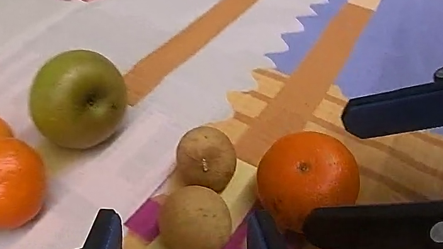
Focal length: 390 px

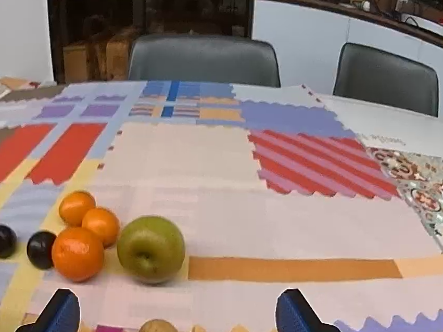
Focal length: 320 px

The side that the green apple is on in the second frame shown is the left.
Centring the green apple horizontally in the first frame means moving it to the right.
